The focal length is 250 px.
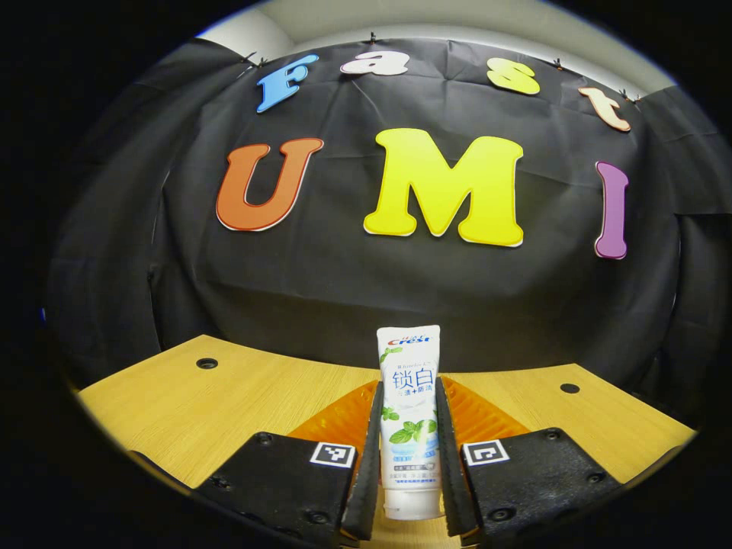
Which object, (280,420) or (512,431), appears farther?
(280,420)

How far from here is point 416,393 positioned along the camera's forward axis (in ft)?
0.346

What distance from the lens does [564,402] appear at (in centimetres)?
28.3

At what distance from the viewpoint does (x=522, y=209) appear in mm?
426

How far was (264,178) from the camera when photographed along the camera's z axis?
535mm

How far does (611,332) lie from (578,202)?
41.8cm

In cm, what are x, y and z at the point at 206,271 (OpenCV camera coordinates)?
(-42.5, -1.0, 54.2)

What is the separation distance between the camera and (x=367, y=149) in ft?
1.622

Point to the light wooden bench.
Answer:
[177, 408]

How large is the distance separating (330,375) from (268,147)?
0.645 meters

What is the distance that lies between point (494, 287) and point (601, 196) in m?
0.431

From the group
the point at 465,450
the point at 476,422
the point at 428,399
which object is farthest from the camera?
the point at 428,399

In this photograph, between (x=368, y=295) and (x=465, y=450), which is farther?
(x=368, y=295)

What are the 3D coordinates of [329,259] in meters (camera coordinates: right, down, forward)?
(-0.076, -0.035, 0.502)

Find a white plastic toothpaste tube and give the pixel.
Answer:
(409, 415)

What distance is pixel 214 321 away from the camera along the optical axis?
0.550 metres

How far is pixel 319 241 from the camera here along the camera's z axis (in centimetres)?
50.7

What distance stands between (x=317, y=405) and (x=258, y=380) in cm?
13.3

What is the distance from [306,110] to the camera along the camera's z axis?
52.9 centimetres
